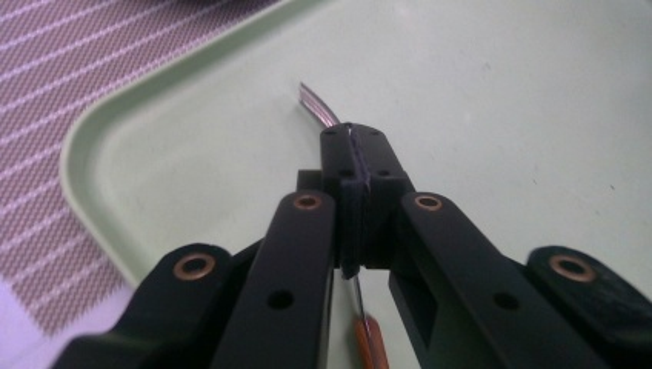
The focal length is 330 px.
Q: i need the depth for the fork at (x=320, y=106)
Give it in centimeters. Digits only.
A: 16.5
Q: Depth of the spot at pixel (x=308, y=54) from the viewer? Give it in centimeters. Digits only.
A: 17.0
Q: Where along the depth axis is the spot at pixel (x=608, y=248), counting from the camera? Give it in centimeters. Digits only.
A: 18.6
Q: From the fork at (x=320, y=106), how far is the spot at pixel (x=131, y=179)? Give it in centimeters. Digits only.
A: 9.0
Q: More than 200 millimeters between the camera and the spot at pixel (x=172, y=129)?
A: no
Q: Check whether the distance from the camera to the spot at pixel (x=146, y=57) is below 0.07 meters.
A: no
